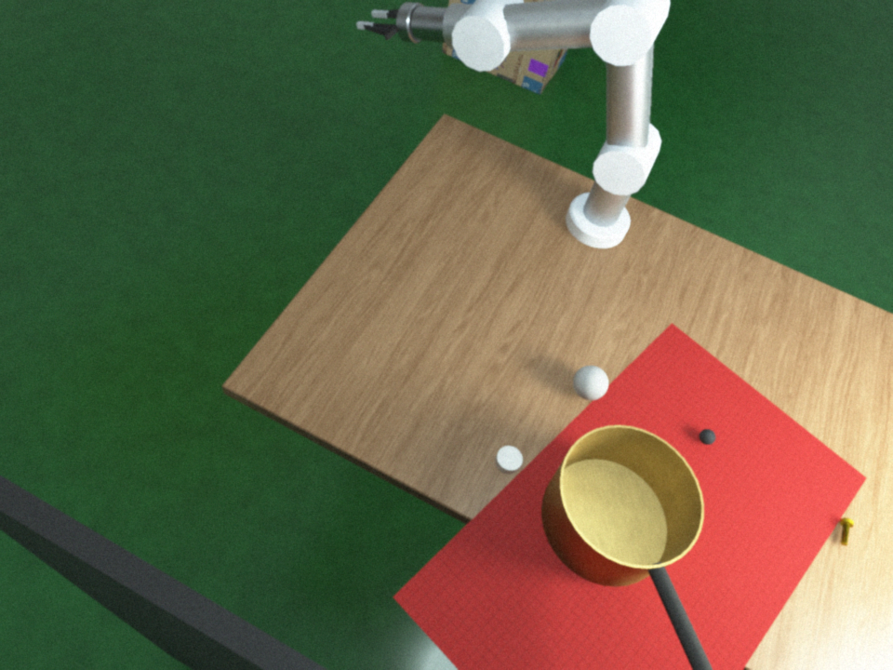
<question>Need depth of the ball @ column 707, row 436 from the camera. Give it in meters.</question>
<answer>I'd say 1.10 m.</answer>
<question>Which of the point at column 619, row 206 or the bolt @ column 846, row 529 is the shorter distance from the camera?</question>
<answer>Pretty sure it's the bolt @ column 846, row 529.</answer>
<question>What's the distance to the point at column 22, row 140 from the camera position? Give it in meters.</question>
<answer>About 2.21 m.</answer>
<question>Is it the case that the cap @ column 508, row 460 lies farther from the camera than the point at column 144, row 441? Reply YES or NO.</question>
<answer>NO.</answer>
